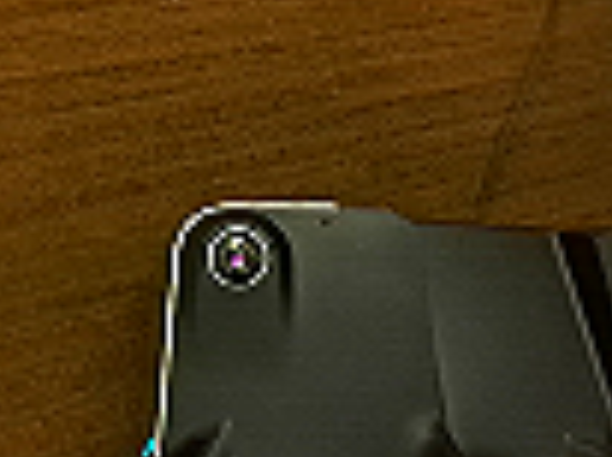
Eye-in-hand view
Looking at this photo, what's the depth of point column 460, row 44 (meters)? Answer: 0.886 meters
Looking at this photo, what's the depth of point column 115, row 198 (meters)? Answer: 0.735 meters
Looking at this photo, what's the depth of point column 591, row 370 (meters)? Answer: 0.517 meters
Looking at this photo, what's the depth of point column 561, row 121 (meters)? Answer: 0.887 meters
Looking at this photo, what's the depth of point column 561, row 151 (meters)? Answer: 0.877 meters
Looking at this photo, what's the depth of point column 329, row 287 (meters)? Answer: 0.467 meters
